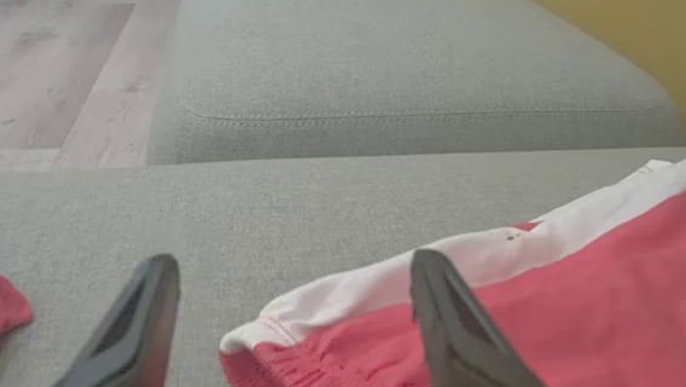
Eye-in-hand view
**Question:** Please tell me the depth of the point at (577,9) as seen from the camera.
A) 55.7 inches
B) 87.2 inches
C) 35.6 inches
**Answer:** C

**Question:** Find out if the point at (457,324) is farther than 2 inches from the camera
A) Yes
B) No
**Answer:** A

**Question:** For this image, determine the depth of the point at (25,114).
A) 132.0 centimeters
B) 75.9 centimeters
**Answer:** A

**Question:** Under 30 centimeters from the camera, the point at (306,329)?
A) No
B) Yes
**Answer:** B

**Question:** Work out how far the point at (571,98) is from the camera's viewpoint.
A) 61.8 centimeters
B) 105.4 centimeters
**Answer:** A

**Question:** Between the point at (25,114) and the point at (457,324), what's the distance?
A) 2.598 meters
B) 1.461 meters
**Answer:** B

